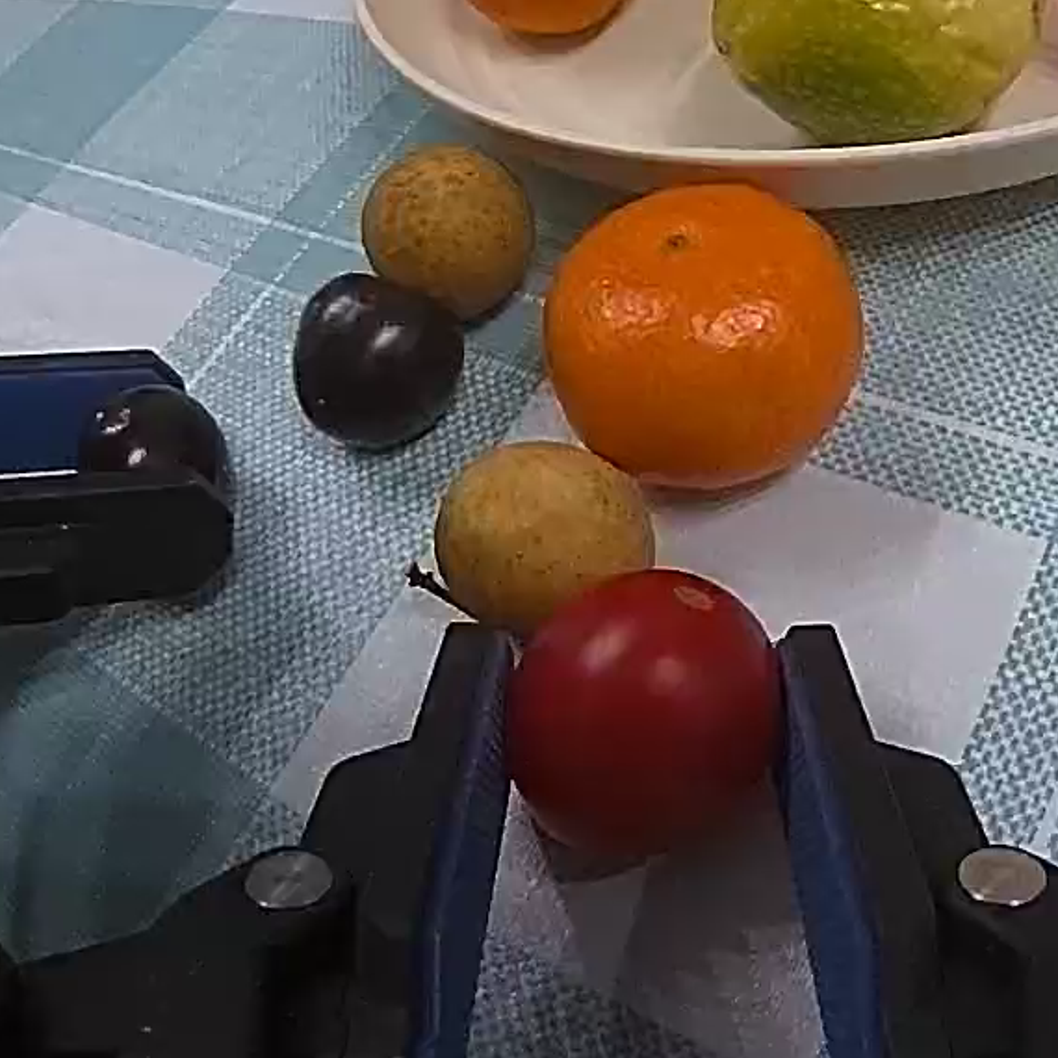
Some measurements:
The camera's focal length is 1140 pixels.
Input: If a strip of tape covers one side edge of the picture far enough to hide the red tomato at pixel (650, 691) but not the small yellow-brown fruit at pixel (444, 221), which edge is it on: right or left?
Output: right
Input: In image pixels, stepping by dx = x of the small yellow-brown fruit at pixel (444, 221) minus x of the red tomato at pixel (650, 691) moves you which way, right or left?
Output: left
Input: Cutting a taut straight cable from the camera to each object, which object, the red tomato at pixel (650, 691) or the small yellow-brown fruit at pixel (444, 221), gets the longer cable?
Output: the small yellow-brown fruit
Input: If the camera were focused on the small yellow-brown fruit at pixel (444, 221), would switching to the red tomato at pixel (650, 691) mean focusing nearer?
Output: yes
